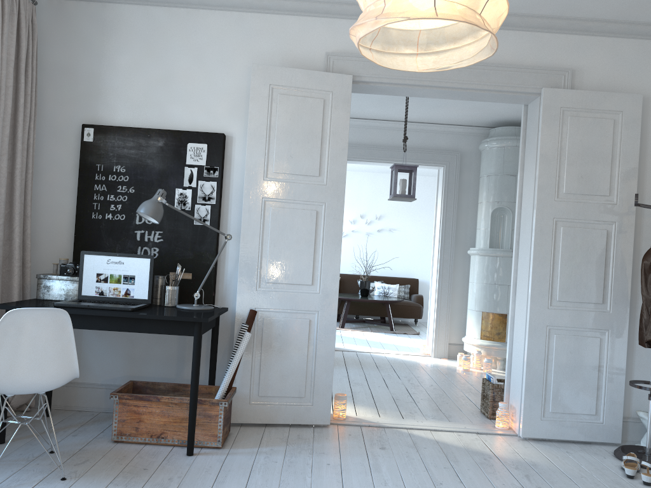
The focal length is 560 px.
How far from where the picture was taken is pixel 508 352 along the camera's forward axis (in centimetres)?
409

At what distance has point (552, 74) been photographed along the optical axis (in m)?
3.79

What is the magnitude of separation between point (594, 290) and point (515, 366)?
0.74m

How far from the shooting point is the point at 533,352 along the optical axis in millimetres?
3735

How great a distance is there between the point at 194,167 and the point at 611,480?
10.2ft

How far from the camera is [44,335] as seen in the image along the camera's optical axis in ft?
8.37

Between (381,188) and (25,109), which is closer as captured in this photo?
(25,109)

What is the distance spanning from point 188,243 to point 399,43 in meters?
2.65

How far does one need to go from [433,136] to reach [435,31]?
18.6ft

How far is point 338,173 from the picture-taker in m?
3.73

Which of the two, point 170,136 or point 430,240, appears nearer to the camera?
point 170,136

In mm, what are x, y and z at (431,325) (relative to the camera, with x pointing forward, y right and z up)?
(6954, 1306, -872)

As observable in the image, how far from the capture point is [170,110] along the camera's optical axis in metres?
3.81

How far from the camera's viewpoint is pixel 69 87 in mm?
3805

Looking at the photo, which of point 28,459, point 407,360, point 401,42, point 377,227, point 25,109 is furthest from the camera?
point 377,227

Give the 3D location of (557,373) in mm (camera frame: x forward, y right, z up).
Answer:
(3737, 1536, -789)

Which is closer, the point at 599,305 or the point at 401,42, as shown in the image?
the point at 401,42

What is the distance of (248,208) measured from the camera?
11.9 feet

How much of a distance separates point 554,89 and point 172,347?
121 inches

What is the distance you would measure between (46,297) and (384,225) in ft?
26.2

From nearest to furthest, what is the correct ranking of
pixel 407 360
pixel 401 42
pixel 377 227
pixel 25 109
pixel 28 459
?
pixel 401 42, pixel 28 459, pixel 25 109, pixel 407 360, pixel 377 227

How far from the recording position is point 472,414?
14.1 feet

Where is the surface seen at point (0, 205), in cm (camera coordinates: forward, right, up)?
(338, -195, 29)
